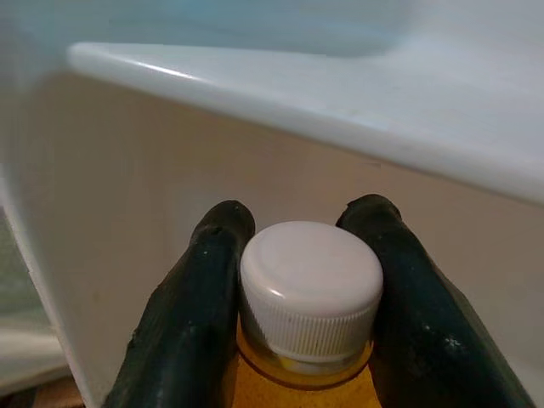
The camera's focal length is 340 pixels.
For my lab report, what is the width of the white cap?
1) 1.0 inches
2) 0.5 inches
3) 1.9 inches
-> 1
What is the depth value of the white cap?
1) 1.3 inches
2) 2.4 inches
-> 2
